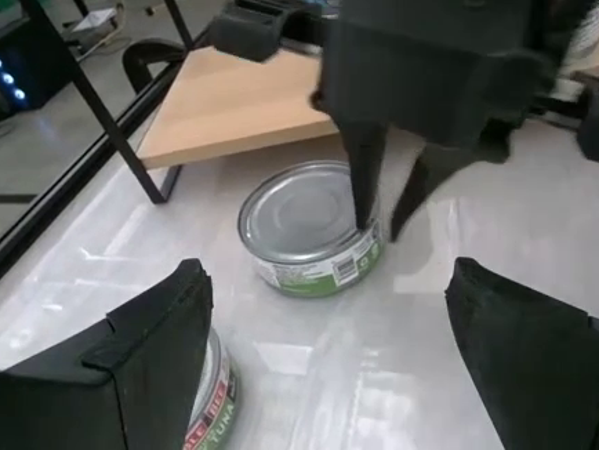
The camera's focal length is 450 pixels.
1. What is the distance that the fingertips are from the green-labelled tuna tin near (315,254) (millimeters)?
128 millimeters.
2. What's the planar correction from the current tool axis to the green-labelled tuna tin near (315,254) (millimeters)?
4 millimeters right, 50 millimeters down.
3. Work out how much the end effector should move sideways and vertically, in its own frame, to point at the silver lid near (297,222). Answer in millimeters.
5 millimeters left, 42 millimeters down.
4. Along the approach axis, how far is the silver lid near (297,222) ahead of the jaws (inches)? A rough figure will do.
6 inches.
